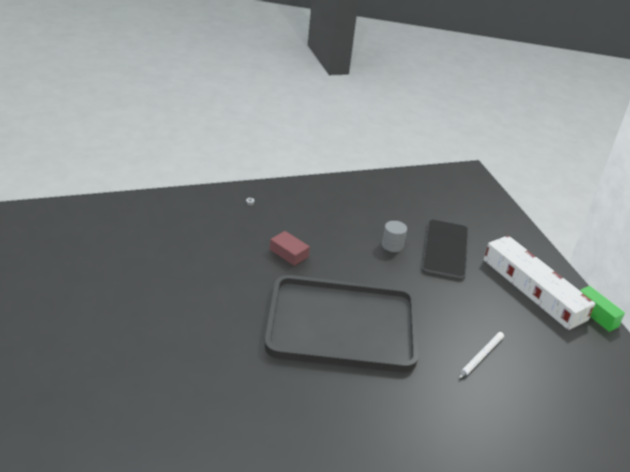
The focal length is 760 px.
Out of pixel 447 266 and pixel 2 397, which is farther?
pixel 447 266

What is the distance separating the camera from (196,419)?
99.1 cm

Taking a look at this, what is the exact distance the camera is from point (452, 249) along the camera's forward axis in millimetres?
1323

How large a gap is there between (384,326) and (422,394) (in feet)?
0.452

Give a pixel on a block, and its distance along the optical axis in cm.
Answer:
(289, 248), 125.7 cm

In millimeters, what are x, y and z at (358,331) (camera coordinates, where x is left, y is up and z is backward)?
(-66, -145, -1143)

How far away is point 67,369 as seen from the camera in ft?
3.409

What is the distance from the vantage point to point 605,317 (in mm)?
1199

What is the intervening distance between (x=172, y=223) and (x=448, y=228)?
49.2cm

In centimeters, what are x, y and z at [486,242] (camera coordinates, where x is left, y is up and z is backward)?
(-31.0, -1.1, -136.4)

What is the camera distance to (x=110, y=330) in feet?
3.624

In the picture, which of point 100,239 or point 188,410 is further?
point 100,239

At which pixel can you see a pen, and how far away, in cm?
[482,354], 111.9 cm

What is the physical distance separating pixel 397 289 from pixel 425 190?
335 mm

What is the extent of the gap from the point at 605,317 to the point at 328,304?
0.445m

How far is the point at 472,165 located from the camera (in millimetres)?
1579

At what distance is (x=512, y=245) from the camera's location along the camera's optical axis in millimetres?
1297

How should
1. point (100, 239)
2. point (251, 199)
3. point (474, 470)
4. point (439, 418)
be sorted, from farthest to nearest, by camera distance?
point (251, 199) → point (100, 239) → point (439, 418) → point (474, 470)

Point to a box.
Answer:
(539, 282)

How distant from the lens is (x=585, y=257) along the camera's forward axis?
185.8cm

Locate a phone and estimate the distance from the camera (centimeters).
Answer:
(445, 250), 131.9 centimeters
